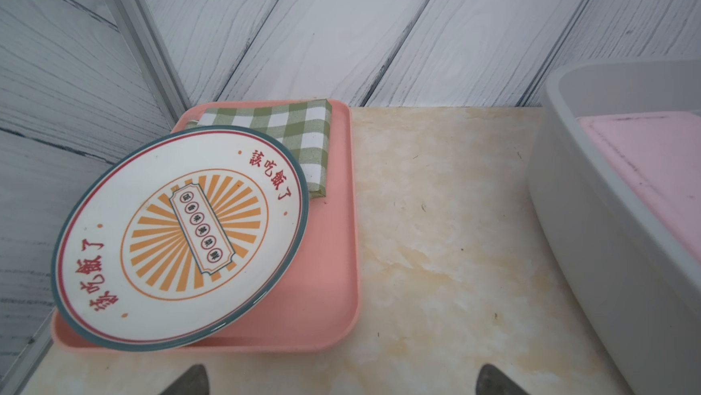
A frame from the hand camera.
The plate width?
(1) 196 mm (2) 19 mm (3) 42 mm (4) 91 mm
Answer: 1
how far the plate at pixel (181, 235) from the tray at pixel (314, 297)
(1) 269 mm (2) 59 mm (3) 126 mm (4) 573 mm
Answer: 3
